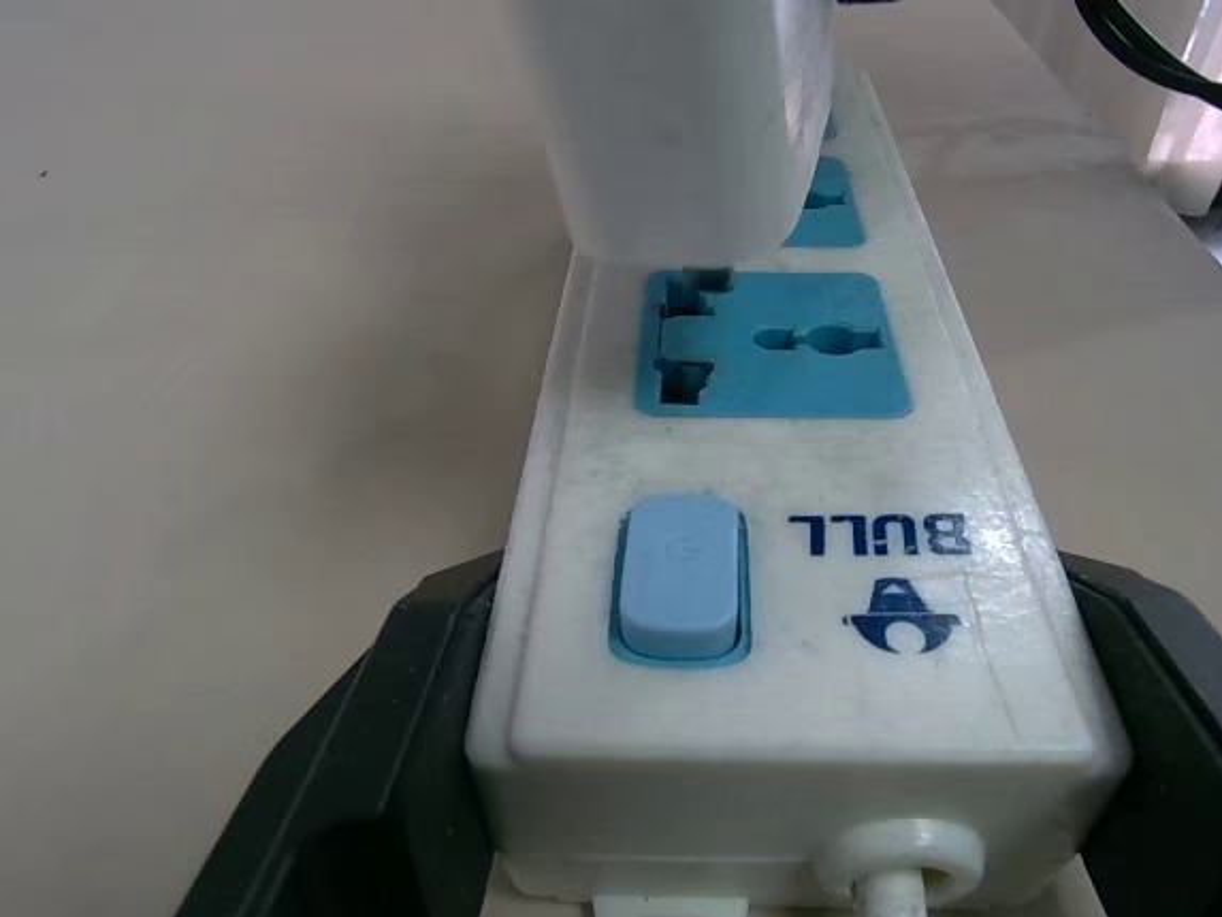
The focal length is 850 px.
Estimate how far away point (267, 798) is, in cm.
6.2
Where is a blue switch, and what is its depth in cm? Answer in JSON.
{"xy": [679, 587], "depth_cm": 7.8}
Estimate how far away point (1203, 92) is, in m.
0.217
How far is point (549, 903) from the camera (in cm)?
9.0
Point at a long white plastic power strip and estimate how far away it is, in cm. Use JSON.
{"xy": [802, 768], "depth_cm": 7.1}
